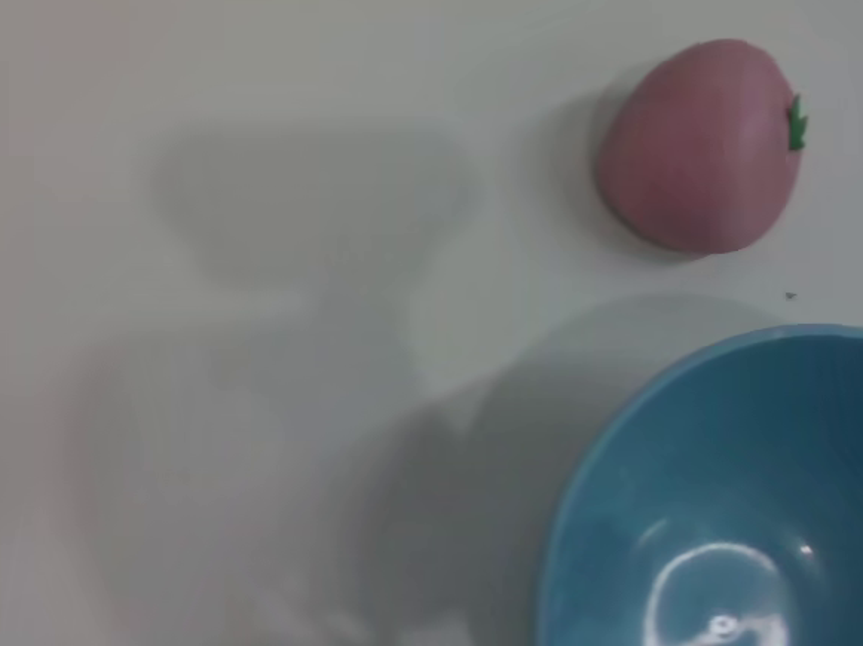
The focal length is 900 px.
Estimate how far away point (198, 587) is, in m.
0.260
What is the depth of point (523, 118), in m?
0.308
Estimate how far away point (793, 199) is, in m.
0.308
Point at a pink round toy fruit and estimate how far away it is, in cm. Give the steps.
Position in the image: (700, 146)
Edges: (628, 97), (789, 198)
Size in pixels = √((789 - 628)² + (198 - 97)²) = 190 px
True size ≈ 5.9 cm
Depth = focal length × true size / size in pixels = 900 × 5.9 / 190 = 27.9 cm
